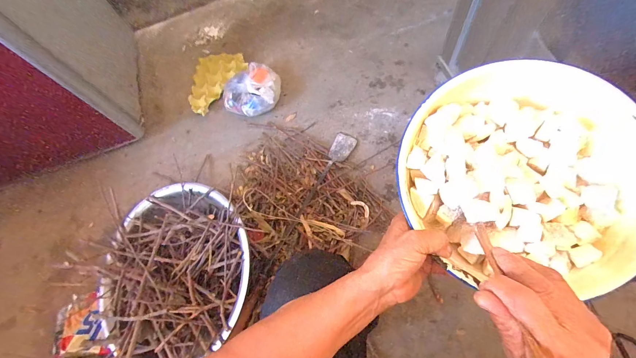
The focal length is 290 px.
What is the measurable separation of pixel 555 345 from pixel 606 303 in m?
0.67

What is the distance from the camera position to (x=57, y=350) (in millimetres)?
766

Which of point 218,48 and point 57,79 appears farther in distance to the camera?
point 218,48

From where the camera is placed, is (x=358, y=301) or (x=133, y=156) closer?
(x=358, y=301)

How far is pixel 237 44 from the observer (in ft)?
3.52

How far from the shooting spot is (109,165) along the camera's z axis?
3.001ft

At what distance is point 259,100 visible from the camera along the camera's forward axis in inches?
35.97

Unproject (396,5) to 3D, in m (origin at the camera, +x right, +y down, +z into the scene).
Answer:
(0.299, -0.663, 1.101)

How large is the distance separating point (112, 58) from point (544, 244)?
120.8cm

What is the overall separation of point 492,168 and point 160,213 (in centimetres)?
74.3

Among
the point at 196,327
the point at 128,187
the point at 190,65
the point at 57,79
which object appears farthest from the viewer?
the point at 190,65

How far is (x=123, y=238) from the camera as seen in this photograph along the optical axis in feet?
2.38

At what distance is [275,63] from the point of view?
1.04 meters

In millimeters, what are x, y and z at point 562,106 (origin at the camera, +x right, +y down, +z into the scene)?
(286, -84, 338)

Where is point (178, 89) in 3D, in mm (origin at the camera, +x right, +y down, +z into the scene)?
(-482, -310, 998)

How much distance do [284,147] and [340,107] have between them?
0.758 feet

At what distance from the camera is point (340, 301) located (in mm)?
298

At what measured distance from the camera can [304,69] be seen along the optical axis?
101.9 centimetres

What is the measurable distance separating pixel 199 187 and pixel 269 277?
0.929 ft

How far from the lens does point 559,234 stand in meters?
0.30

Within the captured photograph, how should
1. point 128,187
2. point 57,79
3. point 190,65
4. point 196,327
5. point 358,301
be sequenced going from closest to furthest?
point 358,301 < point 196,327 < point 57,79 < point 128,187 < point 190,65

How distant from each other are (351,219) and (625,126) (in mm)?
556

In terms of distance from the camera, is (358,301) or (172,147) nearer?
(358,301)
